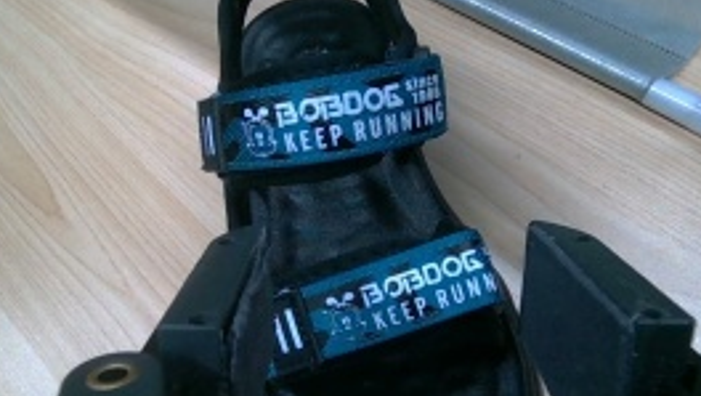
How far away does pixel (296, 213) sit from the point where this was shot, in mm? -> 181 mm.
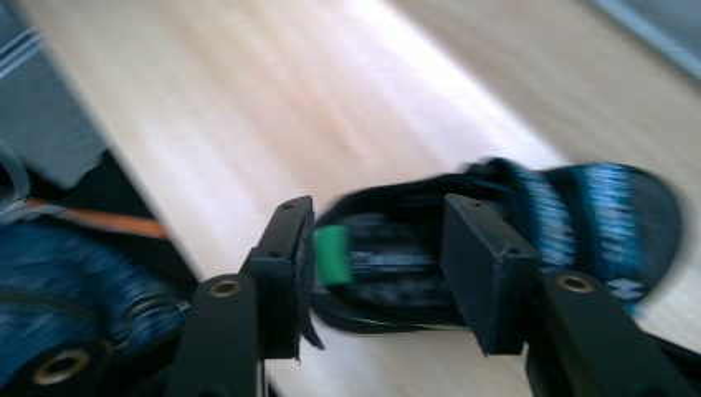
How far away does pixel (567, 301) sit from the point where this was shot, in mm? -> 61 mm.
